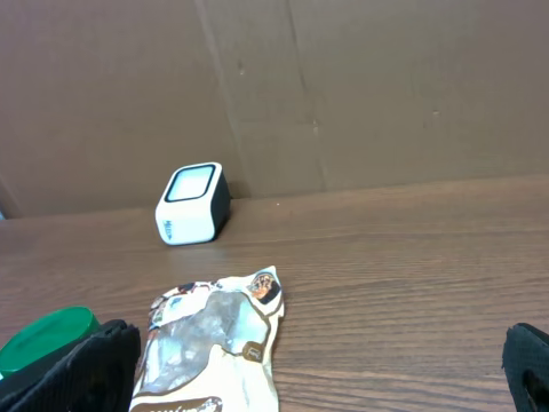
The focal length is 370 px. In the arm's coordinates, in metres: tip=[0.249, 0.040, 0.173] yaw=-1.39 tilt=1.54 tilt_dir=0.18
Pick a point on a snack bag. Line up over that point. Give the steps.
Snack bag: at (213, 325)
Going straight down, the gripper lands: below the image
Offset right in the image ≈ -0.139 m
Offset up in the image ≈ 0.191 m
Image right, in the arm's axes = (cos(yaw), sin(yaw)) = (cos(-1.39), sin(-1.39)) = (0.180, -0.984)
Image up, in the arm's axes = (-sin(yaw), cos(yaw)) = (0.984, 0.180)
Move = offset right × image right + offset up × image up = -0.139 × (0.180, -0.984) + 0.191 × (0.984, 0.180) = (0.163, 0.171) m
New position = tip + move = (0.249, 0.040) + (0.163, 0.171) = (0.412, 0.211) m
Length of the move = √(0.163² + 0.171²) = 0.236 m
Already lined up (within 0.02 m)? 0.236 ≥ 0.02, so no
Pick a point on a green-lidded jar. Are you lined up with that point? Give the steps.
Green-lidded jar: at (69, 324)
Going straight down, the gripper lands: below the image
Offset right in the image ≈ -0.230 m
Offset up in the image ≈ 0.151 m
Image right, in the arm's axes = (cos(yaw), sin(yaw)) = (cos(-1.39), sin(-1.39)) = (0.180, -0.984)
Image up, in the arm's axes = (-sin(yaw), cos(yaw)) = (0.984, 0.180)
Move = offset right × image right + offset up × image up = -0.230 × (0.180, -0.984) + 0.151 × (0.984, 0.180) = (0.107, 0.254) m
New position = tip + move = (0.249, 0.040) + (0.107, 0.254) = (0.356, 0.294) m
Length of the move = √(0.107² + 0.254²) = 0.276 m
Lined up (within 0.02 m)? 0.276 ≥ 0.02, so no
